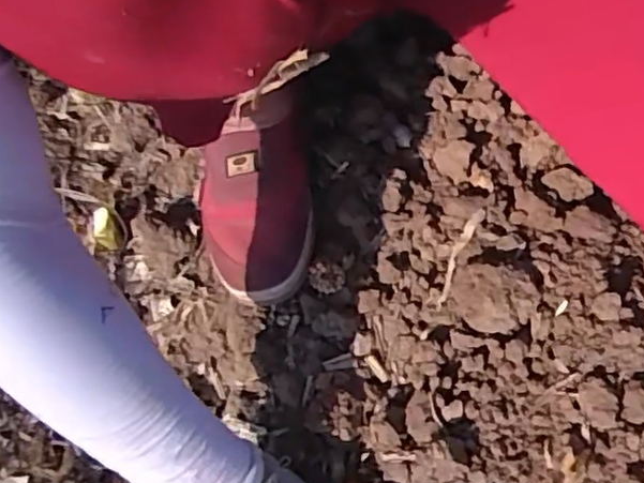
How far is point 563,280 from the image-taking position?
0.52 meters

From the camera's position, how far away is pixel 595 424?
486mm

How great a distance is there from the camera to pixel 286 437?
523 mm

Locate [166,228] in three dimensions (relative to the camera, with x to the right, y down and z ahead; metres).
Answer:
(-0.137, -0.013, 0.614)

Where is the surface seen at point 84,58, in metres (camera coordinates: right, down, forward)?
(-0.087, -0.068, 0.252)

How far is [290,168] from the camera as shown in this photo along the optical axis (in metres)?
0.57

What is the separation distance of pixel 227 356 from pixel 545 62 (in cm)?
35.1

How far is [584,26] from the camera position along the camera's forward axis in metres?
0.52

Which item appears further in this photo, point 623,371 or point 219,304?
point 219,304

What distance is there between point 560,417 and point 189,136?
323 mm

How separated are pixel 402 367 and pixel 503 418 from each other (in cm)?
8.5

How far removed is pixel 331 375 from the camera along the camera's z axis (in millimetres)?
534

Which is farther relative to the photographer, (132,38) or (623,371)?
(623,371)

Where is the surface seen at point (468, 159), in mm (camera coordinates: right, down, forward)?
(127, -72, 584)

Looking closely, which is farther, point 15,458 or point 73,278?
point 15,458

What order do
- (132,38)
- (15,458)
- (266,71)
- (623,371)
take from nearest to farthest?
(132,38) < (266,71) < (623,371) < (15,458)

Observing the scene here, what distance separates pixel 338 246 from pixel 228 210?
0.315 ft

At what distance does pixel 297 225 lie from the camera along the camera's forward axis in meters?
0.56

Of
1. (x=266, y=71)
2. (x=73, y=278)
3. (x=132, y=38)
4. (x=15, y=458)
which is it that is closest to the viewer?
(x=132, y=38)

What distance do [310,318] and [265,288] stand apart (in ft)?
0.15

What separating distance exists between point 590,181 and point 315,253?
23.7 cm

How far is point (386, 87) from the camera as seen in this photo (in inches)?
25.44

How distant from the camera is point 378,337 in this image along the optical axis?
1.795 ft
